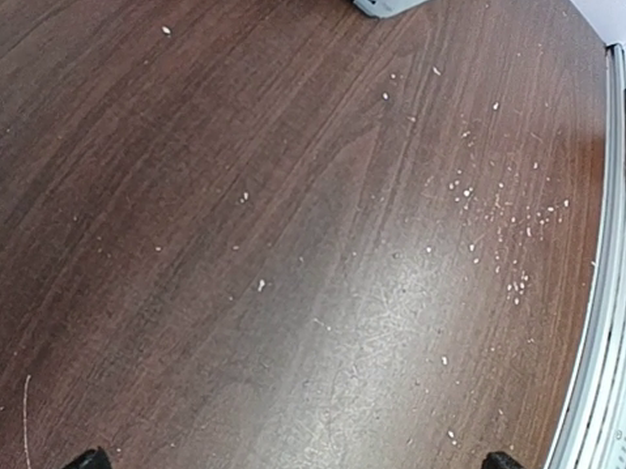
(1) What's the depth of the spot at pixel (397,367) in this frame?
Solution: 25.1 cm.
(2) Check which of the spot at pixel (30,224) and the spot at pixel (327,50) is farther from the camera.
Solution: The spot at pixel (327,50).
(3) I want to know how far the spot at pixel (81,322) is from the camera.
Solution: 18.2 cm.
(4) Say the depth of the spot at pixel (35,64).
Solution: 19.4 cm.
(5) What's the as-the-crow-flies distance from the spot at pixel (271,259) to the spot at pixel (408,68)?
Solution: 18.6 cm.
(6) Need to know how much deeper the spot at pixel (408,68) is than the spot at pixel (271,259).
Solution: 8.1 cm.
